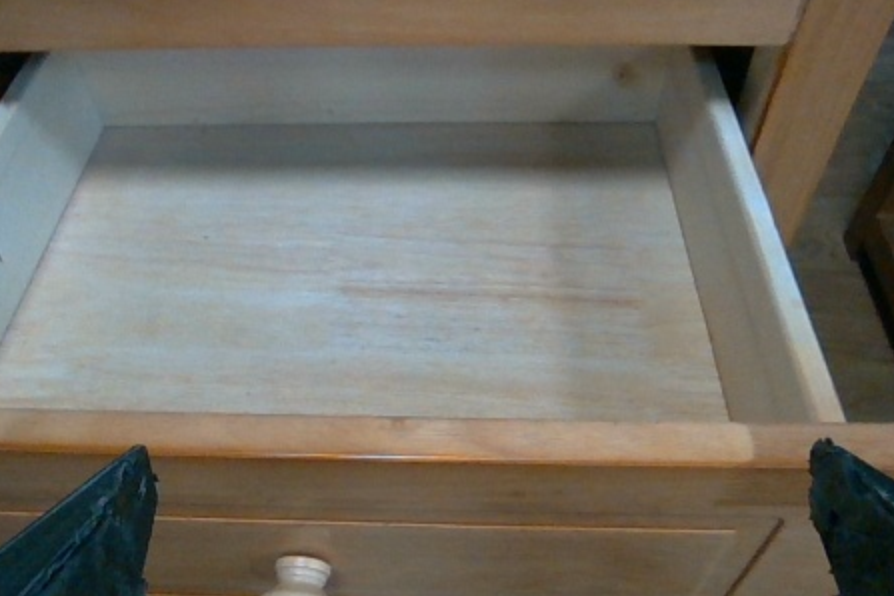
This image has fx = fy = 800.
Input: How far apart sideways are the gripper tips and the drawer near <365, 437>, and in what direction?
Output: For the drawer near <365, 437>: 19 millimeters to the left.
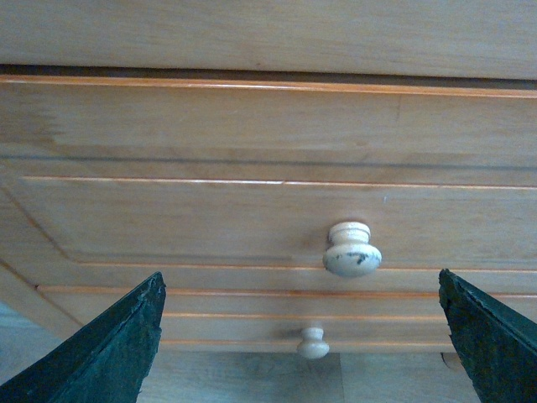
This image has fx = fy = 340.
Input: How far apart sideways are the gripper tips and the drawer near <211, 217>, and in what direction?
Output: For the drawer near <211, 217>: 33 millimeters to the left.
